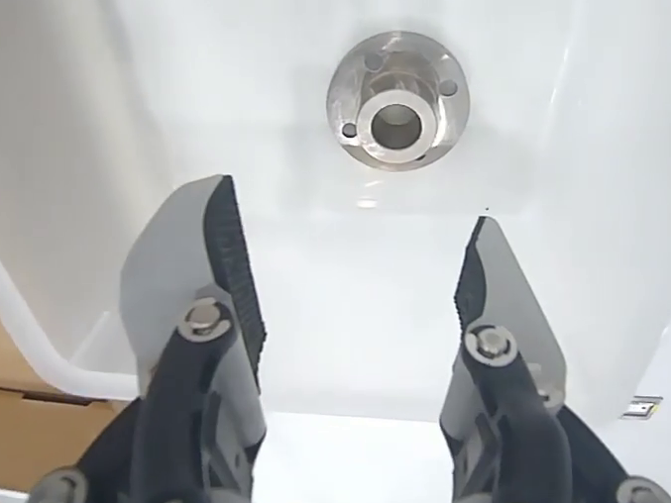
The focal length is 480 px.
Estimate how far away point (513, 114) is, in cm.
19.1
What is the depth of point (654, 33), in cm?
16.5
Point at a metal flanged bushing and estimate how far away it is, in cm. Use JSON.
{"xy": [398, 102], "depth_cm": 16.8}
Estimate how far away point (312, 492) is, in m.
0.423
